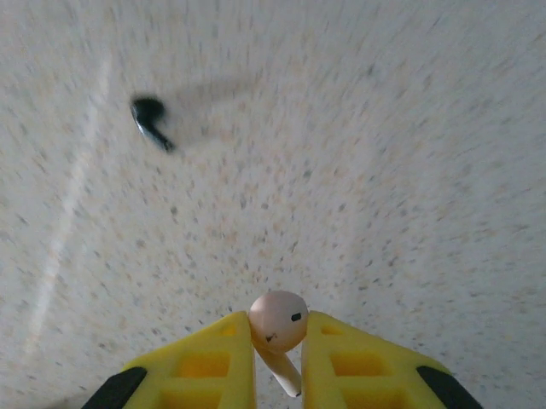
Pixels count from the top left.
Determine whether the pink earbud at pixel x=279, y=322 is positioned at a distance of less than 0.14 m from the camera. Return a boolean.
True
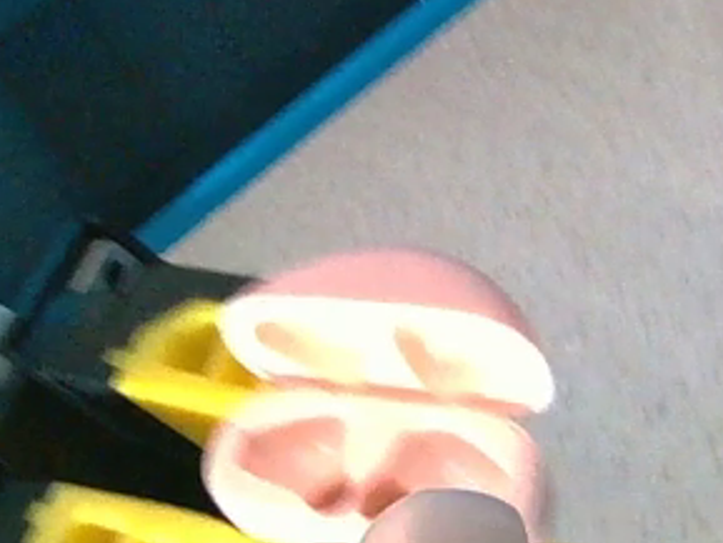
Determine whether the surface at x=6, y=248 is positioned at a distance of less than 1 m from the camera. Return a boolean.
True
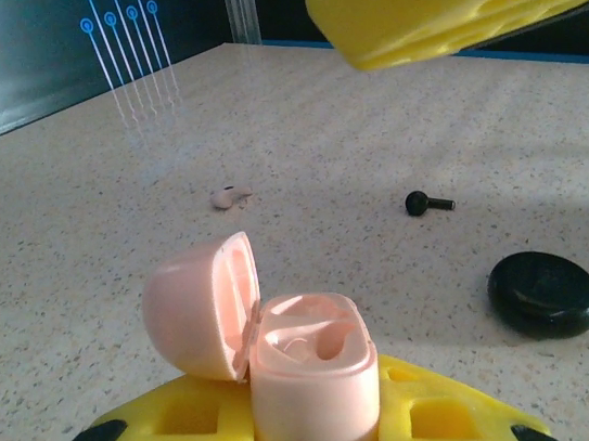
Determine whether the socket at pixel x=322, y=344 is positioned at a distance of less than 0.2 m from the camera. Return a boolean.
True
